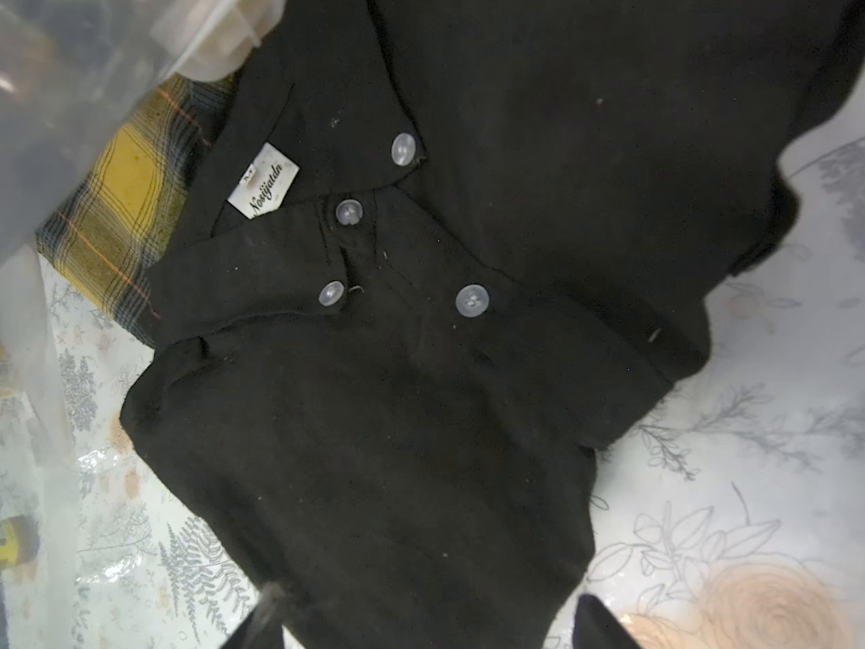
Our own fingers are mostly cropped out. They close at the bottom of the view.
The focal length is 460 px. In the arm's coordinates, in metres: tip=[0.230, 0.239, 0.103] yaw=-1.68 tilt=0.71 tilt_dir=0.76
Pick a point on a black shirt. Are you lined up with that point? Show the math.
Black shirt: at (397, 408)
Going straight down, the gripper lands at: (531, 522)
Offset right in the picture ≈ -0.048 m
Offset up in the picture ≈ 0.032 m
Picture right, in the arm's axes = (cos(yaw), sin(yaw)) = (cos(-1.68), sin(-1.68)) = (-0.109, -0.994)
Picture up, in the arm's axes = (-sin(yaw), cos(yaw)) = (0.994, -0.109)
Move = offset right · picture right + offset up · picture up = -0.048 · (-0.109, -0.994) + 0.032 · (0.994, -0.109) = (0.037, 0.044) m
Goal = tip + move = (0.230, 0.239) + (0.037, 0.044) = (0.267, 0.283) m
Distance to move = √(0.037² + 0.044²) = 0.057 m
Lined up (within 0.02 m)? 0.057 ≥ 0.02, so no
